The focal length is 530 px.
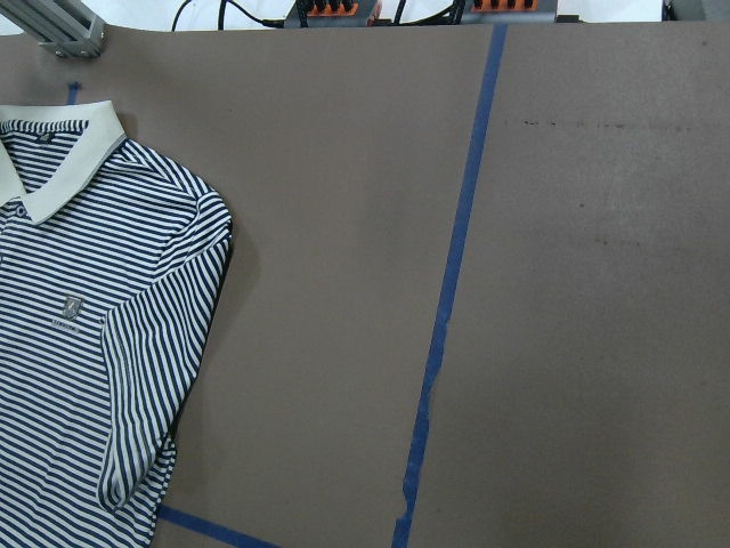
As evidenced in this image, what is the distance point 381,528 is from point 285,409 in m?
0.102

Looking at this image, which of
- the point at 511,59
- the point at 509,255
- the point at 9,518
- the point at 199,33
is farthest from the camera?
the point at 199,33

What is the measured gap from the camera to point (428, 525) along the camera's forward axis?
33.1 centimetres

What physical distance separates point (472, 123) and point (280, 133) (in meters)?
0.156

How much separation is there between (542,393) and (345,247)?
0.555ft

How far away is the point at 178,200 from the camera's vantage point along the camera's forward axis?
435mm

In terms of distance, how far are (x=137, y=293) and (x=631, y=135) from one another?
0.386 m

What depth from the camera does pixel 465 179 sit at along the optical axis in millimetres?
375

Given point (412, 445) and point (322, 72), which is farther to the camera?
point (322, 72)

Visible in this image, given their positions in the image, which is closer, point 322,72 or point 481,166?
point 481,166

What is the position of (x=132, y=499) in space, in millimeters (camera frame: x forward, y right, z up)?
(391, -173, -169)

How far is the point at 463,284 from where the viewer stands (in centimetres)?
35.9

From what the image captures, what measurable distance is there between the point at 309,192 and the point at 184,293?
12.6 cm

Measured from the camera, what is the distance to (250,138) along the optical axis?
440mm

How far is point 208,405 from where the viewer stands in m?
0.397

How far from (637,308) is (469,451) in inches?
5.36

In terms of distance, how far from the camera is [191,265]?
0.409 metres

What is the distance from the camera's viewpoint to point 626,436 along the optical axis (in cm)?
31.0

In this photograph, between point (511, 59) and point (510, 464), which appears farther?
point (511, 59)

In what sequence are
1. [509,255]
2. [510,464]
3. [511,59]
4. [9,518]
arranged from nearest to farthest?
1. [510,464]
2. [509,255]
3. [511,59]
4. [9,518]

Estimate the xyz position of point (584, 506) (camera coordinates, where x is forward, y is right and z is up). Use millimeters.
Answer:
(308, 128, -137)

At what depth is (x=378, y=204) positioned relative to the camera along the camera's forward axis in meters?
0.392

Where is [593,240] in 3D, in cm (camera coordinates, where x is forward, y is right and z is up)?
(34.0, 14.6, 2.1)
